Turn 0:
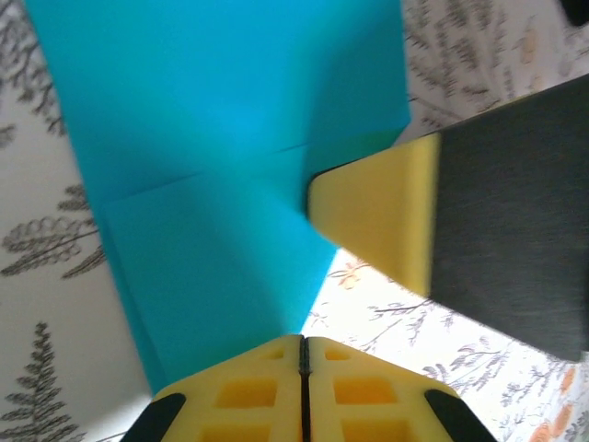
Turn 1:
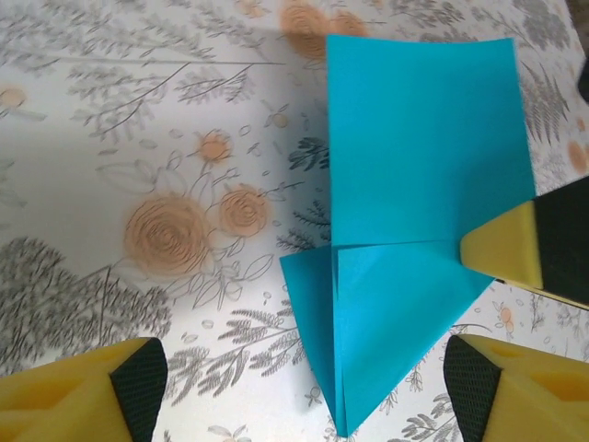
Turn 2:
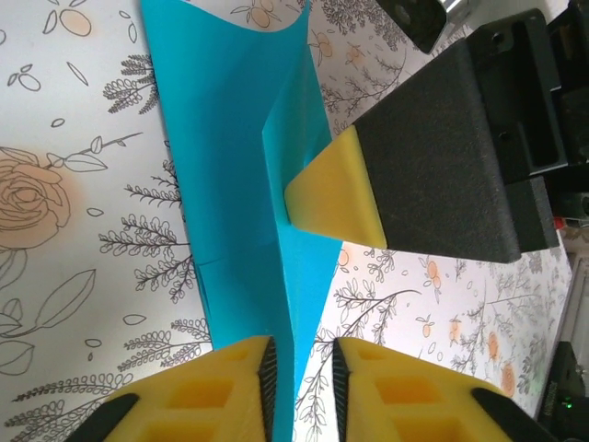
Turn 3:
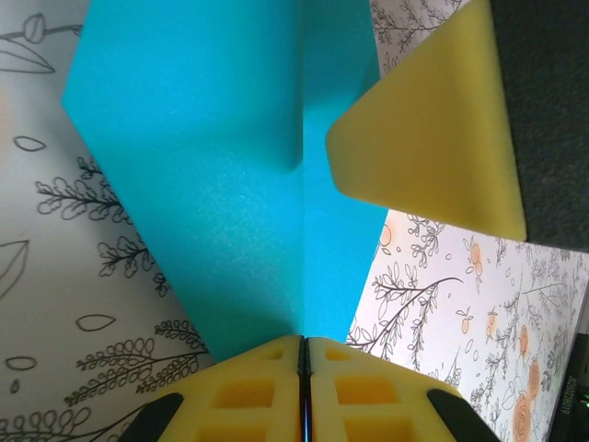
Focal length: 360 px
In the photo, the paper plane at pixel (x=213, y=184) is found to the left of the gripper.
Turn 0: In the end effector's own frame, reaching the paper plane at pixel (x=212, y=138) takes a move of 2.3 cm to the left, 5.2 cm up and 1.9 cm forward.
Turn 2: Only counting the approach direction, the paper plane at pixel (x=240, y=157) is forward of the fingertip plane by 8.0 cm.
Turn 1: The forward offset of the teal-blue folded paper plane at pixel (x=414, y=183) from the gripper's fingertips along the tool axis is 10.0 cm.
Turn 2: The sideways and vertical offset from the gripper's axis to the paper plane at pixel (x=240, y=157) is 2.6 cm to the left and 3.0 cm up.
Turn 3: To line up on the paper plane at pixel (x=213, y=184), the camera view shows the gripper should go up.
